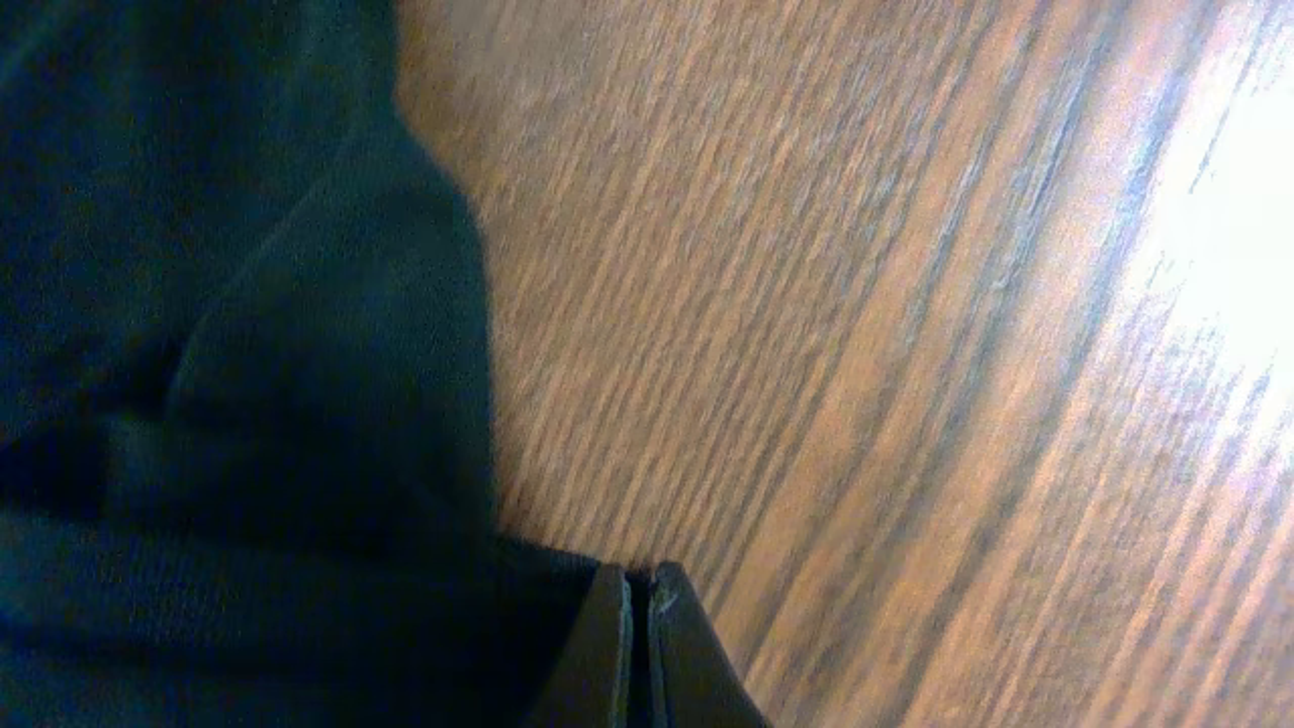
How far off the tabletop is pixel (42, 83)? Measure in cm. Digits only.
1.9
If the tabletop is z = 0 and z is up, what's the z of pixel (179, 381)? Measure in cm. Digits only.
1.7
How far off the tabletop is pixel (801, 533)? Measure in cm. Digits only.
0.0
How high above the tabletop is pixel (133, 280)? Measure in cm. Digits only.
1.6
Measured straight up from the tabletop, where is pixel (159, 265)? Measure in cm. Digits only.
1.5
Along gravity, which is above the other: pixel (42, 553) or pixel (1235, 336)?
pixel (42, 553)
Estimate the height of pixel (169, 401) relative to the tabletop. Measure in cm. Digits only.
1.7
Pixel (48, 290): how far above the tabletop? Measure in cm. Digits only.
1.9
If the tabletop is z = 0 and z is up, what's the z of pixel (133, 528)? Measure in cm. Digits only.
2.1
